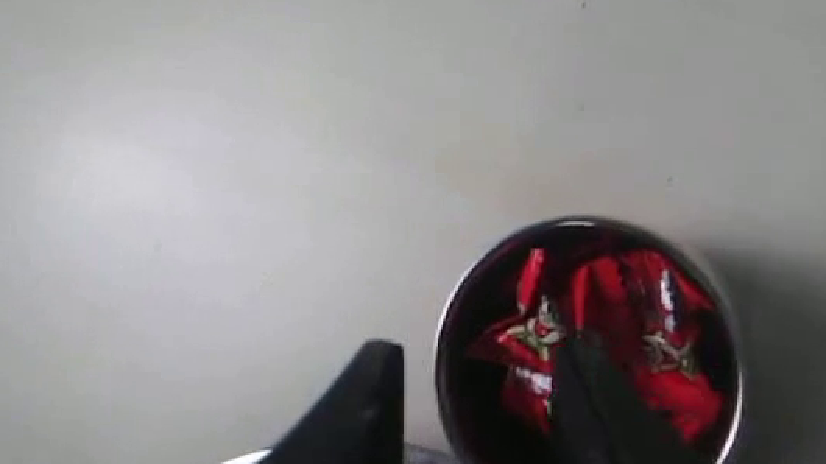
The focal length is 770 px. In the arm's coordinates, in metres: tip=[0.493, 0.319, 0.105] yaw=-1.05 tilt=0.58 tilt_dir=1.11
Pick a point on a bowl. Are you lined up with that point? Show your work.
Bowl: pixel (496, 447)
Going straight down, the gripper lands at: (553, 362)
Error right in the image ≈ -0.015 m
Error up in the image ≈ -0.019 m
Image right, in the arm's axes = (cos(yaw), sin(yaw)) = (cos(-1.05), sin(-1.05)) = (0.498, -0.867)
Image up, in the arm's axes = (-sin(yaw), cos(yaw)) = (0.867, 0.498)
Move = error right × image right + error up × image up = -0.015 × (0.498, -0.867) + (-0.019) × (0.867, 0.498) = (-0.024, 0.004) m
Goal = tip + move = (0.493, 0.319) + (-0.024, 0.004) = (0.469, 0.323) m
Length of the move = √((-0.024)² + 0.004²) = 0.024 m
Lined up (within 0.02 m)? 0.024 ≥ 0.02, so no
